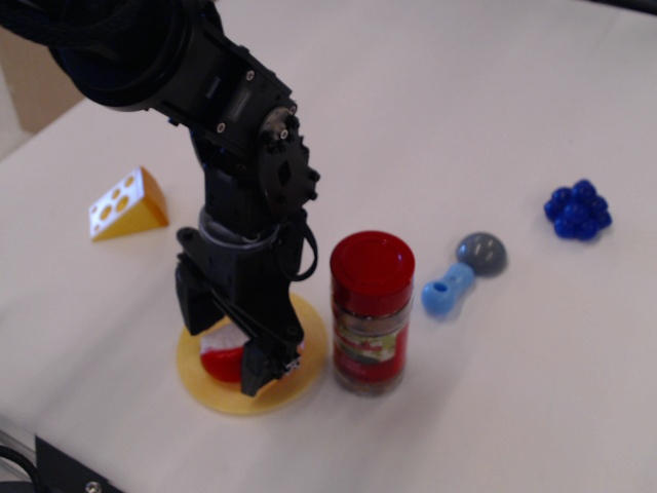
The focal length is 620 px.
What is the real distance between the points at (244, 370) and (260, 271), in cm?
6.1
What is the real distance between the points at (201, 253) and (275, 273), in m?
0.05
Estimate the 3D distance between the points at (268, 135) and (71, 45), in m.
0.10
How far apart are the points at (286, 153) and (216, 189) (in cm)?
4.2
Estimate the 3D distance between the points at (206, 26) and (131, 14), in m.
0.04
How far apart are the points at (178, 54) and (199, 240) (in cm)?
18.5
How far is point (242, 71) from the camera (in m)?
0.23
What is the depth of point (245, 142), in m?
0.24
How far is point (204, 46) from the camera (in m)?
0.21
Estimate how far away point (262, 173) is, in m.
0.26
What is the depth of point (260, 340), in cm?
33.1
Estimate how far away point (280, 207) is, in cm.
28.8
